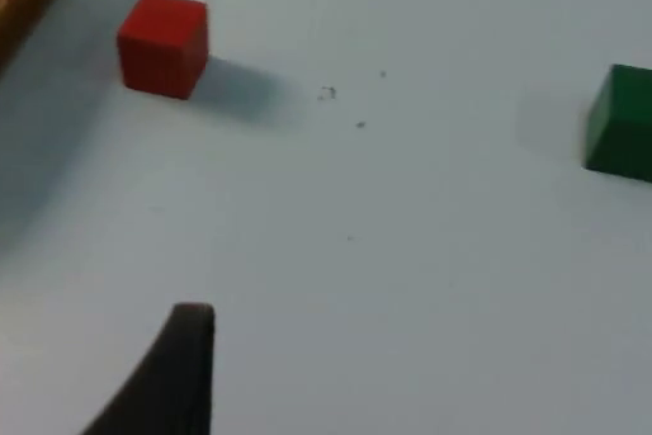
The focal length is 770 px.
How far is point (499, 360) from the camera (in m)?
0.414
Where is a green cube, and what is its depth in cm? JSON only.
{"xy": [620, 119], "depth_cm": 46.4}
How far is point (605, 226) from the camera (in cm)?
47.0
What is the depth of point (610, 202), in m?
0.482
